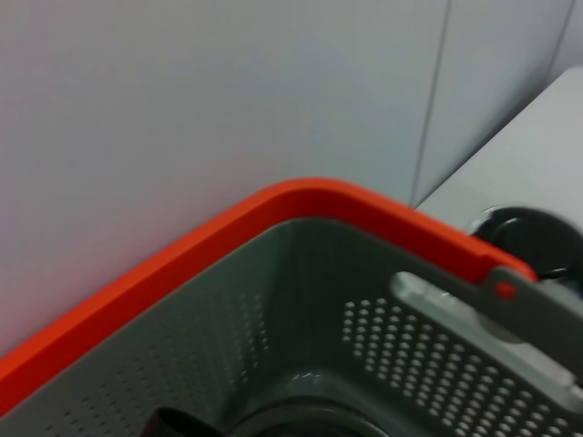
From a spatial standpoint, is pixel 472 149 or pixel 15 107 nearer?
pixel 15 107

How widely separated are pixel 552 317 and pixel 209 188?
17.9cm

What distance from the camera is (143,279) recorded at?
0.264m

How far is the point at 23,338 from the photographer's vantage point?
0.838ft

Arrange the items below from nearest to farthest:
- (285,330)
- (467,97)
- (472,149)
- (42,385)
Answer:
(42,385) < (285,330) < (467,97) < (472,149)

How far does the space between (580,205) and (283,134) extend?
36.9 centimetres

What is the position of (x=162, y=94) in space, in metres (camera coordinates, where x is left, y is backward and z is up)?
(0.054, -0.246, 0.057)

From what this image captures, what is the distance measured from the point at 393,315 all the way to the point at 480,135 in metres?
0.345

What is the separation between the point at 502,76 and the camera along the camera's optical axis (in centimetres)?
58.3

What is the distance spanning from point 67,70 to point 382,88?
0.244 meters

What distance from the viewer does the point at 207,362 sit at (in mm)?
343

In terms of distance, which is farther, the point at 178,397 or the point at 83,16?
the point at 178,397

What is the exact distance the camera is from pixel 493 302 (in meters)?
0.276

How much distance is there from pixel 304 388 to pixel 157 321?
0.173 m

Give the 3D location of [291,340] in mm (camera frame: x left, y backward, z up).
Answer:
(-4, -394, -84)

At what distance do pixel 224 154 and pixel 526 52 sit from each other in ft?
1.494

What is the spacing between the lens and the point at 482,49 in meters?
0.510

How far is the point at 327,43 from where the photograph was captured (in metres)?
0.325

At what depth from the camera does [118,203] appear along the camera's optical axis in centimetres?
25.7

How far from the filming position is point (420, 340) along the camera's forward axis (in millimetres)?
335

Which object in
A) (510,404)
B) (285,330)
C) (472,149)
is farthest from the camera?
(472,149)

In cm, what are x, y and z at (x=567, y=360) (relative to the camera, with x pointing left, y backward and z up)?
(-13.1, -26.1, -6.4)
